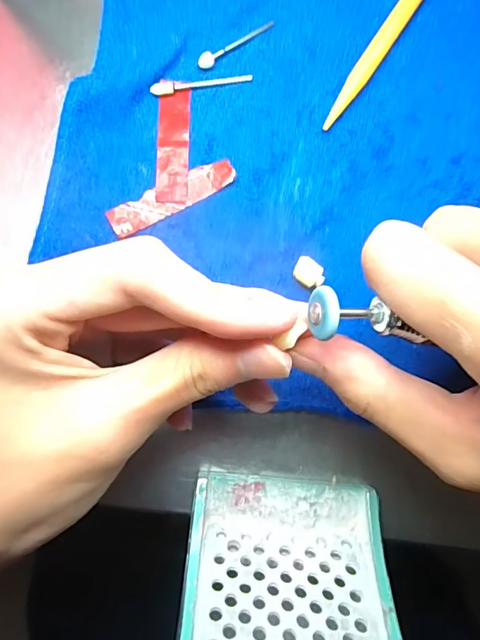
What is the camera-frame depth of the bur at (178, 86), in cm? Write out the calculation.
Opposite edges: (149, 87), (250, 81)
Actual size across the line of sight: about 4.6 cm
Apparent size = sqrt((250 - 149)^2 + (87 - 81)^2) = 101 px
Focal length: about 470 px
Depth = focal length * actual size / apparent size = 470 * 4.6 / 101 = 21.4 cm
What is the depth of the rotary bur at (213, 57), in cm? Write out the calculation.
Opposite edges: (200, 69), (271, 21)
Actual size across the line of sight: about 4.0 cm
Apparent size = sqrt((271 - 200)^2 + (69 - 21)^2) = 86 px
Depth = focal length * actual size / apparent size = 470 * 4.0 / 86 = 21.9 cm
